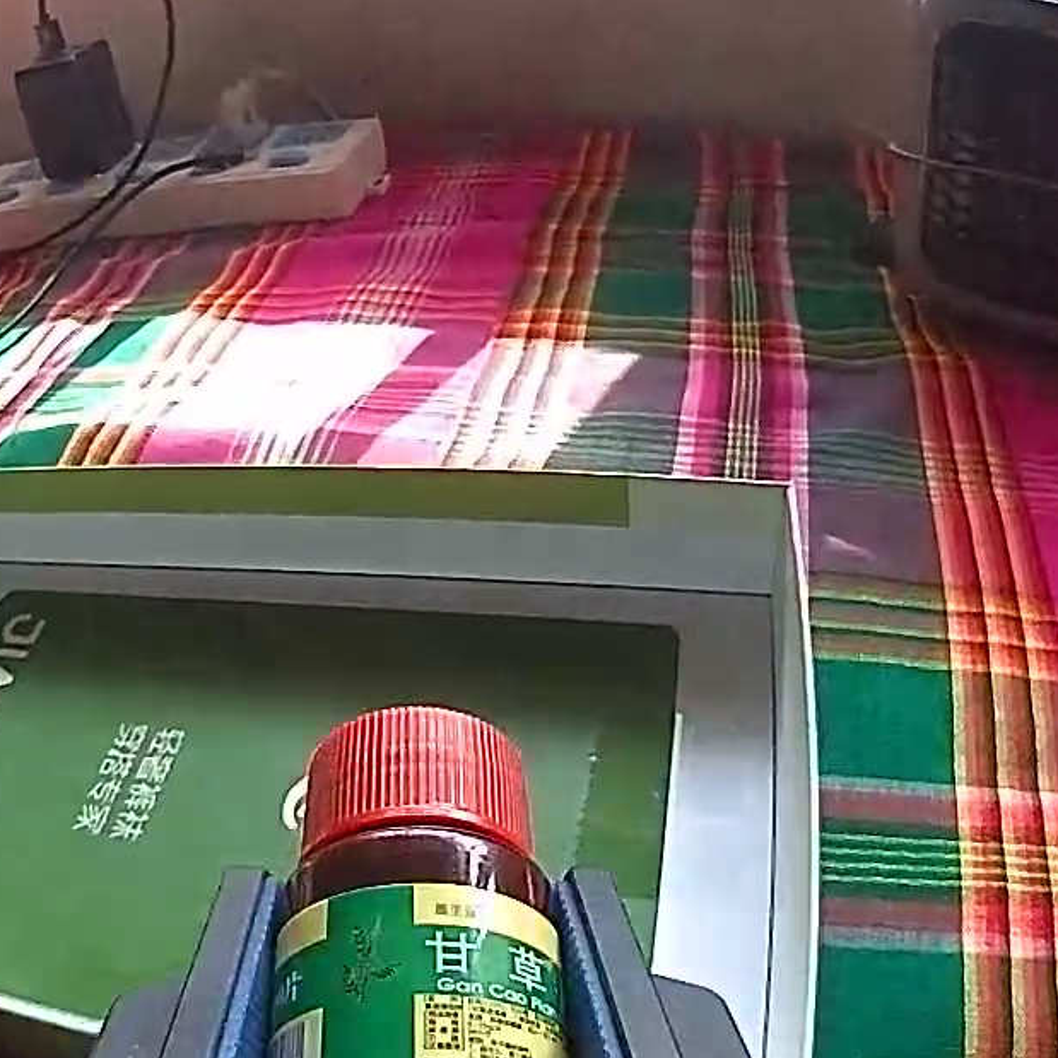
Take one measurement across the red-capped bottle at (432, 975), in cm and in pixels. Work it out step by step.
True size ≈ 2.9 cm
Opposite edges: (274, 975), (559, 975)
Size in the image = 559 - 274 = 285 px
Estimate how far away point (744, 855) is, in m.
0.202
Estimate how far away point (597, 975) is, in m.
0.096
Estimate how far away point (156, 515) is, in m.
0.276
